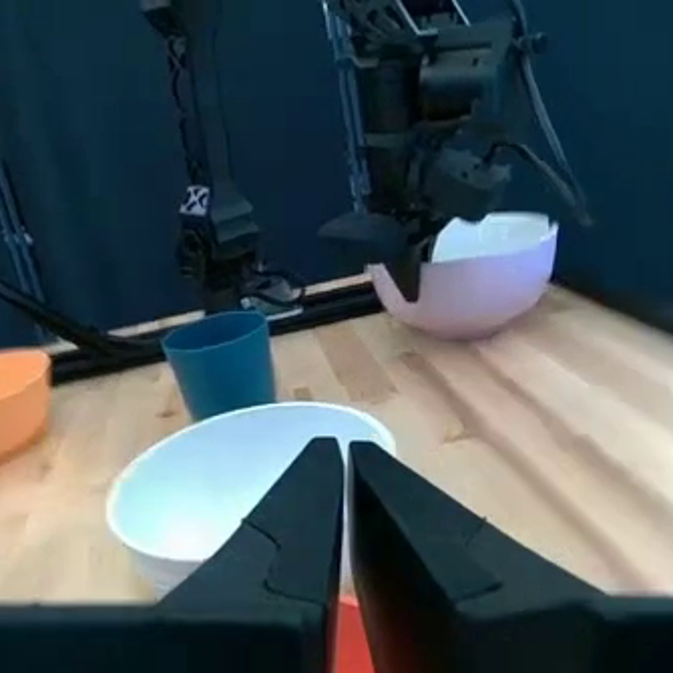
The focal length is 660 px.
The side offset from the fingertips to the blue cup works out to 2.2 in to the left.
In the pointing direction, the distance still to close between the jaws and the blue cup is 13.1 in.
